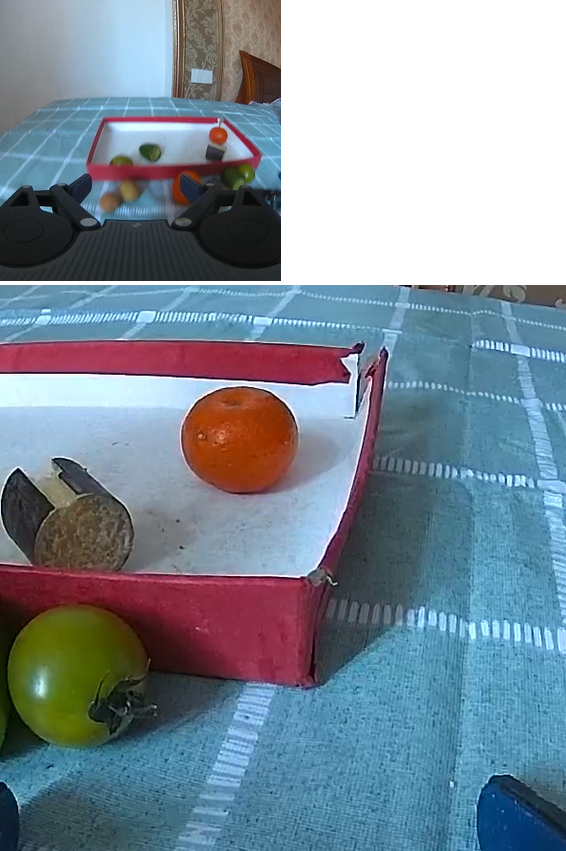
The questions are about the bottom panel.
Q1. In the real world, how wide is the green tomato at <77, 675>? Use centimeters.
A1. approx. 3.3 cm

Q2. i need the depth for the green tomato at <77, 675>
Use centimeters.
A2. approx. 15.7 cm

